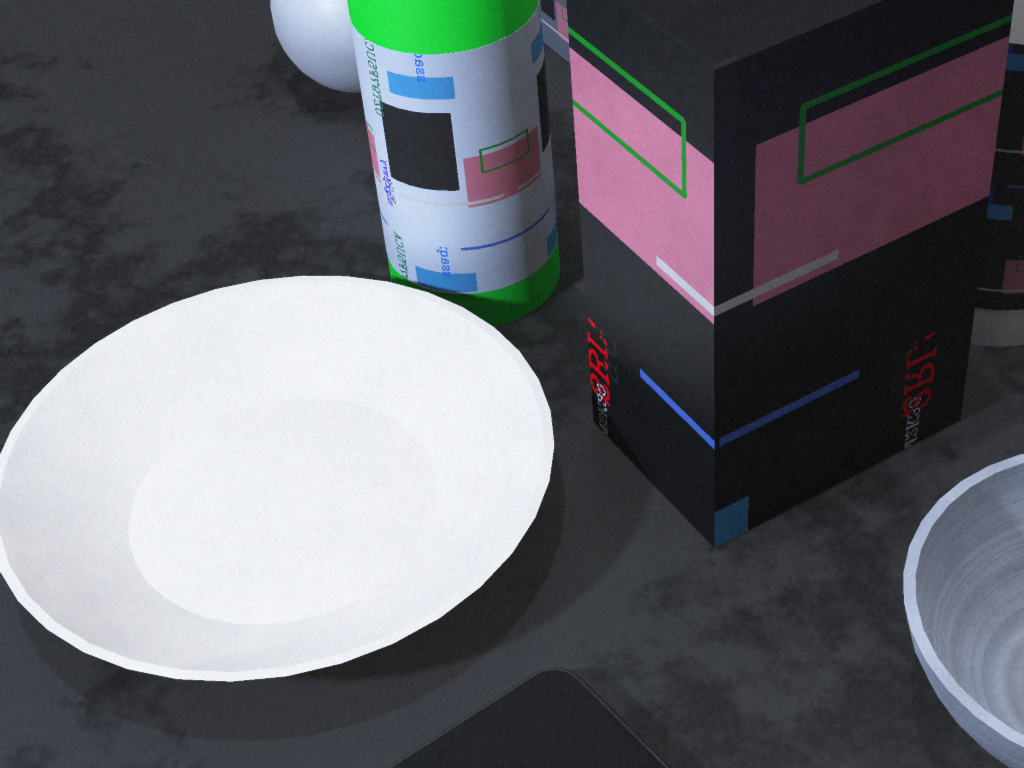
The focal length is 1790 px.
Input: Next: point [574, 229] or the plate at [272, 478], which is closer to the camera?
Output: the plate at [272, 478]
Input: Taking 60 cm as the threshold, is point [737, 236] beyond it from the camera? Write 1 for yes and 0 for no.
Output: 0
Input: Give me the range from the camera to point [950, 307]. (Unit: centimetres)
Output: roughly 50.4 cm
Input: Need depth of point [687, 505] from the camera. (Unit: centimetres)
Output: roughly 51.5 cm
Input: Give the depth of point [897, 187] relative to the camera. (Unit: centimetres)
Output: roughly 46.1 cm
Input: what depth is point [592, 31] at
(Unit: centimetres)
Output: roughly 44.7 cm
